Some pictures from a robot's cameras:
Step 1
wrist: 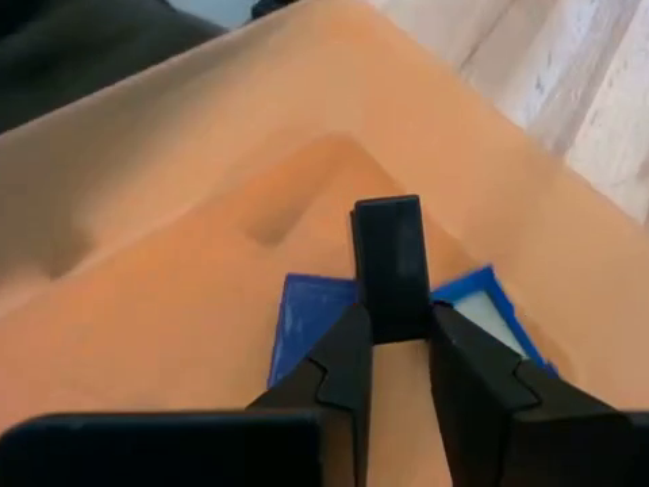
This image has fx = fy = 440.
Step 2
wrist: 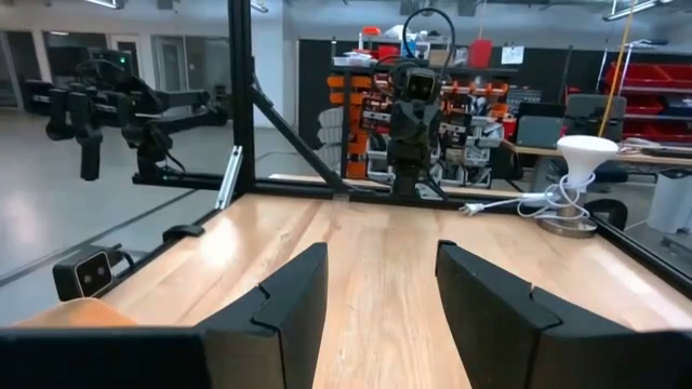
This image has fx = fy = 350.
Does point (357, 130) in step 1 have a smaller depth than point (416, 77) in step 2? yes
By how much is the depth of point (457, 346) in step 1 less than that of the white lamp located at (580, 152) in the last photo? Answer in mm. 529
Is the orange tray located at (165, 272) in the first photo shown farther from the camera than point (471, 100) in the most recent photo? no
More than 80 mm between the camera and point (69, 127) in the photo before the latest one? yes
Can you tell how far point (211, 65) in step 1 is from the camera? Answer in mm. 171
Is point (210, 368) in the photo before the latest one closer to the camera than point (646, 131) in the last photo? yes
